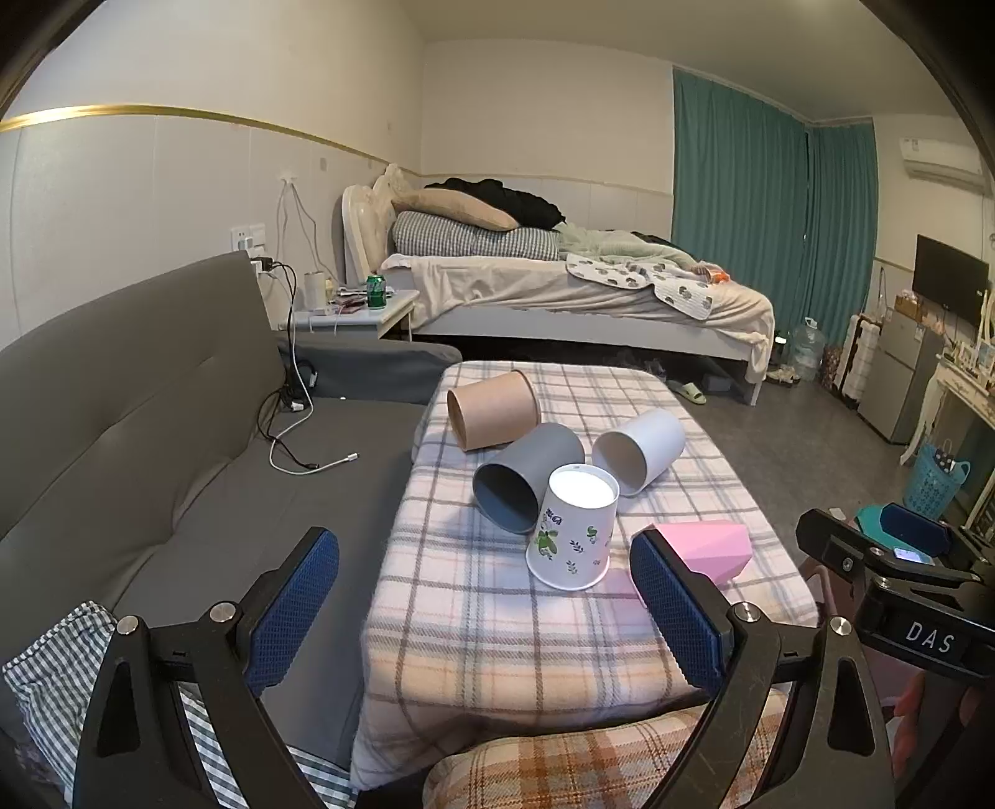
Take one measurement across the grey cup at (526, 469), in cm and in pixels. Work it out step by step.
Actual span ≈ 11.4 cm
Opposite edges: (489, 520), (560, 424)
Span in pixels = √((560 - 489)² + (520 - 424)²) = 119 px
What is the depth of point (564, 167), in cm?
248.2
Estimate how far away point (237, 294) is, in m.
0.77
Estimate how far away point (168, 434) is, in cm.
55.8
